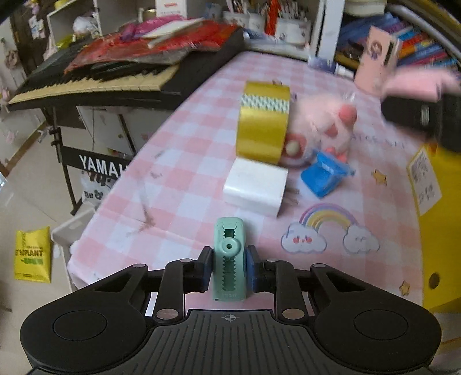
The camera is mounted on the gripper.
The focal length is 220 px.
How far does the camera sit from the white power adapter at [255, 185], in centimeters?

Somewhere near 18.4 cm.

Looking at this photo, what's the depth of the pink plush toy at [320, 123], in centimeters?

Its depth is about 18.6 cm.

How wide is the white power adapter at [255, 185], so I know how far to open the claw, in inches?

Somewhere near 2.0 in.

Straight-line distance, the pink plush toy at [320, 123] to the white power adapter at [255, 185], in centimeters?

Roughly 9.0 cm in a straight line.

